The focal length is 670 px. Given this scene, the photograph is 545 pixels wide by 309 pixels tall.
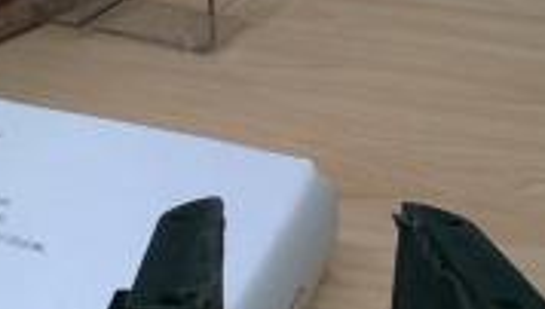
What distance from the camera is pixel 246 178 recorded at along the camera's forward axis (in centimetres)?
19.0

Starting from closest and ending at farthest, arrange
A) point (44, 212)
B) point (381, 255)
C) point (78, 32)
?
point (44, 212) → point (381, 255) → point (78, 32)

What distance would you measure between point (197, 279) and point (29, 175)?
13.0 cm

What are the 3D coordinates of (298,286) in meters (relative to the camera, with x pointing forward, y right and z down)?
(0.176, 0.007, 0.035)

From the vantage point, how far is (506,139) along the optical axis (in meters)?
0.28

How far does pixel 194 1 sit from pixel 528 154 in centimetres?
23.1

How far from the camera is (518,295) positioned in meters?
0.07

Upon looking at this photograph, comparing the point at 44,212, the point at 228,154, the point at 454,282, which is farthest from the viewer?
the point at 228,154

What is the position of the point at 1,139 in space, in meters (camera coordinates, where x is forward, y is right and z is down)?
(0.210, -0.086, -0.005)

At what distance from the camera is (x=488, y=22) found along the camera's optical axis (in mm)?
387

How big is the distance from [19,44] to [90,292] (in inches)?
10.03

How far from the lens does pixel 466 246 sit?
0.287 ft

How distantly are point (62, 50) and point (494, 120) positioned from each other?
0.22m

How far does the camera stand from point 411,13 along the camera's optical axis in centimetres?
40.0

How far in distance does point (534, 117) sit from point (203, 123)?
144 mm

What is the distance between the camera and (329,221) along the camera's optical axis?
19.7 cm

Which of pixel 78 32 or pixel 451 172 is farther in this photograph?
pixel 78 32

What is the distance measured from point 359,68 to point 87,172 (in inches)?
7.15

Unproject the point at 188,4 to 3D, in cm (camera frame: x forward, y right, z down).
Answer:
(41.7, -5.1, -9.0)

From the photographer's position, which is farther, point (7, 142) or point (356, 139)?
point (356, 139)

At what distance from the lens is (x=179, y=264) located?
8.2 cm

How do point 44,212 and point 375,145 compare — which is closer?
point 44,212

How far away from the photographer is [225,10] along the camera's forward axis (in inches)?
14.36
